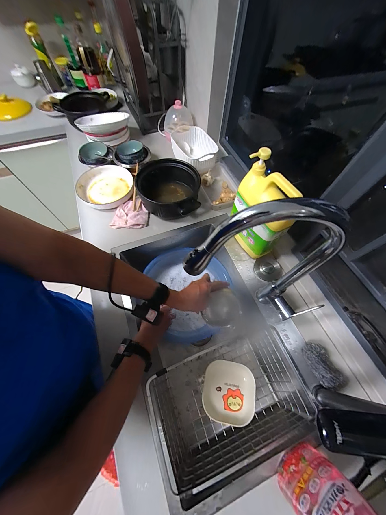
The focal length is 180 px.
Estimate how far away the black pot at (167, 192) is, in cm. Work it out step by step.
Endpoints: (134, 185), (200, 185)
Real size ≈ 24.7 cm
Apparent size = 200 - 134 = 66 px
Depth = focal length * real size / apparent size = 180 * 24.7 / 66 = 67.4 cm
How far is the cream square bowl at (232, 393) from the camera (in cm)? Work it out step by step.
Endpoints: (228, 360), (228, 426)
Real size ≈ 18.6 cm
Apparent size = 426 - 360 = 66 px
Depth = focal length * real size / apparent size = 180 * 18.6 / 66 = 50.7 cm
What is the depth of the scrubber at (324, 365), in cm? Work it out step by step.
Endpoints: (306, 342), (340, 389)
Real size ≈ 14.6 cm
Apparent size = sqrt((340 - 306)^2 + (389 - 342)^2) = 58 px
Depth = focal length * real size / apparent size = 180 * 14.6 / 58 = 45.3 cm
